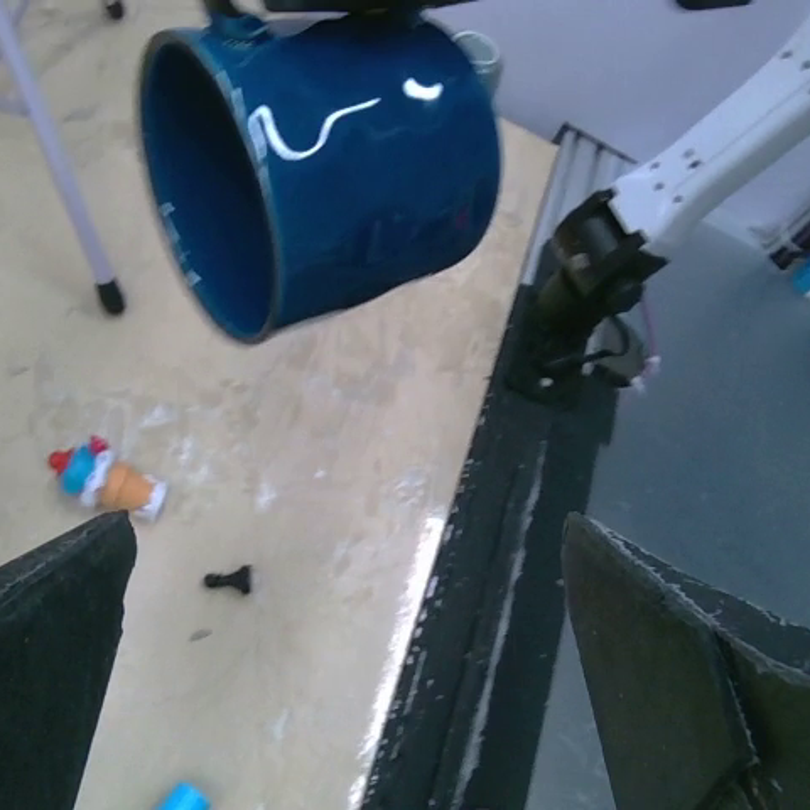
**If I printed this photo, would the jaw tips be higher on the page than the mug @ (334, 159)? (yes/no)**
No

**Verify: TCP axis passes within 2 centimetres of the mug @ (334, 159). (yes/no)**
No

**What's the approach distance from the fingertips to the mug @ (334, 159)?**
7.9 centimetres

